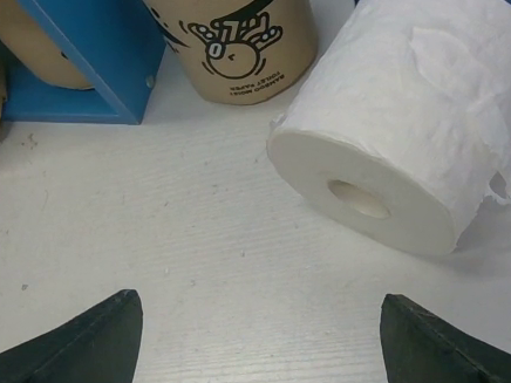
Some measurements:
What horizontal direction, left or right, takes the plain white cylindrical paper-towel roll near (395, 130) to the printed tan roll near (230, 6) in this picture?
left
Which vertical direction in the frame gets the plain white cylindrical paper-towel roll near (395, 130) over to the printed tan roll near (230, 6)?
up
